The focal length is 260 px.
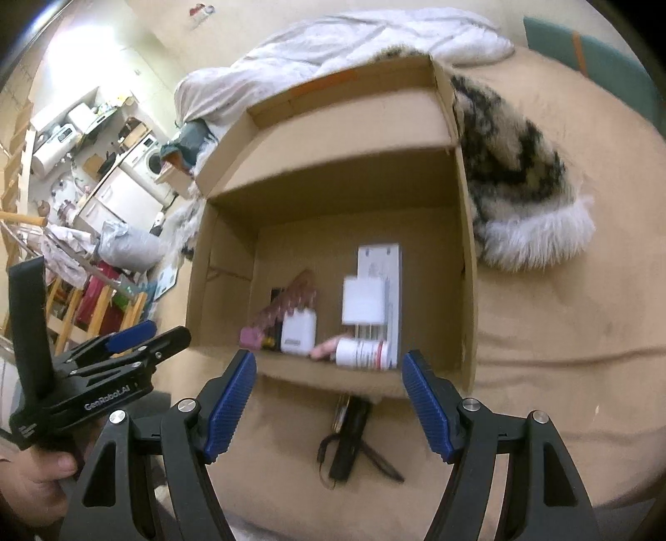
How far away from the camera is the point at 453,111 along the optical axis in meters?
0.147

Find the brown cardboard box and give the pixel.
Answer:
[468, 291]

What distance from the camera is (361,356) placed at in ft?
0.720

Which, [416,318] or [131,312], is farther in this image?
[131,312]

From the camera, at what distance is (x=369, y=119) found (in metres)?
0.220

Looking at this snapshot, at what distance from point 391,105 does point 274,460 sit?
0.410 metres

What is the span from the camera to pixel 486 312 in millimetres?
224

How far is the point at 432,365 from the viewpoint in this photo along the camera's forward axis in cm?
22.6

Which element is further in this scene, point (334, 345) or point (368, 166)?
point (334, 345)

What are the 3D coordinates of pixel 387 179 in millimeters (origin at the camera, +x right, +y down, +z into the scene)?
(52, -101, 219)

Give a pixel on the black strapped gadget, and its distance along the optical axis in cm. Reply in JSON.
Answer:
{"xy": [347, 441], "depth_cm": 21.1}

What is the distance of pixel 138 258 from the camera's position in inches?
61.36

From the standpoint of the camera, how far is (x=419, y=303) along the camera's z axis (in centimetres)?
24.8

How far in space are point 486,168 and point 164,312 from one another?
162.6cm

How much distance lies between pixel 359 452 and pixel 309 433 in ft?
0.185

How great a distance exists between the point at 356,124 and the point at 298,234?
6.25 inches

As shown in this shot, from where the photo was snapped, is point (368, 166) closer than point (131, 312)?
Yes

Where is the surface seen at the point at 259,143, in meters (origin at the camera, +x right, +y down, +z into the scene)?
(-0.101, -0.202, 0.308)

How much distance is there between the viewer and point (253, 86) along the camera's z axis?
1.391ft
